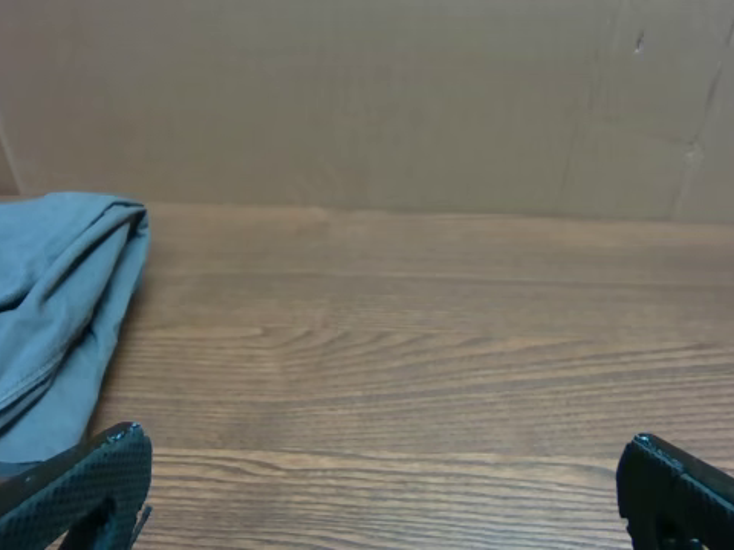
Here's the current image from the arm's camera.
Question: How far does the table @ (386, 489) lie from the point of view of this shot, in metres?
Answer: roughly 0.279 metres

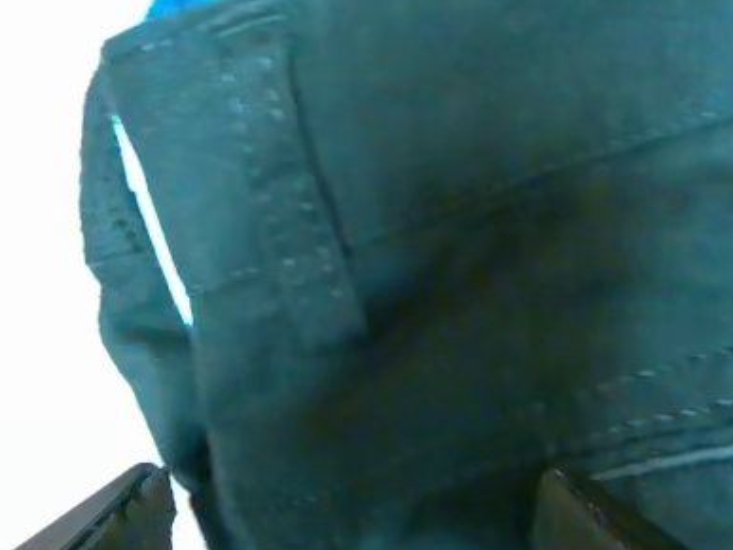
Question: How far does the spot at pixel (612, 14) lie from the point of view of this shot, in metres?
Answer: roughly 0.097 metres

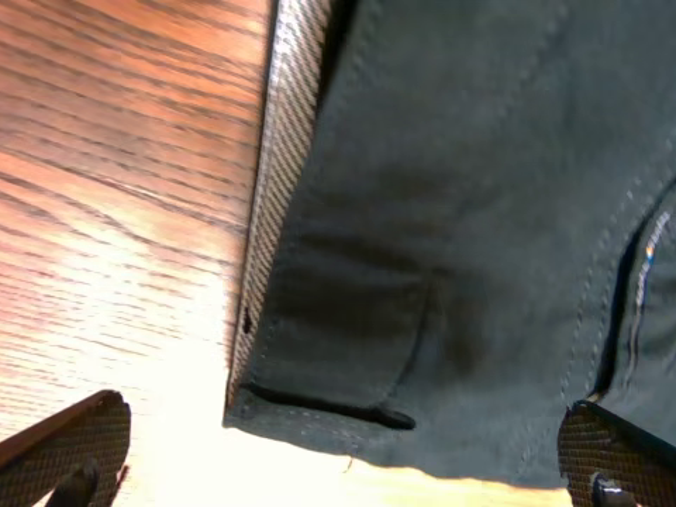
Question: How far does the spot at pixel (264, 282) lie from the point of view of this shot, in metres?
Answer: roughly 0.146 metres

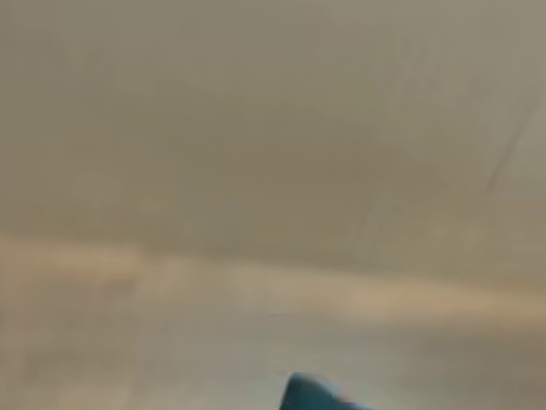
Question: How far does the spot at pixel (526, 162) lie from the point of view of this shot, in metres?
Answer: roughly 0.749 metres

